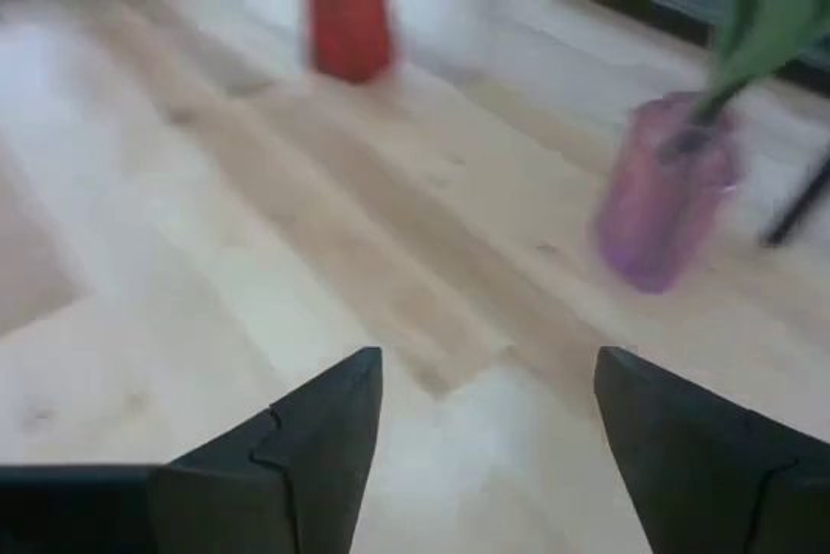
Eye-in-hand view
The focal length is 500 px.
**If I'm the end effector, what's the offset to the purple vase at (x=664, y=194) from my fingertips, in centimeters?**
8.2 cm right, 1.6 cm up and 11.2 cm forward to get there.

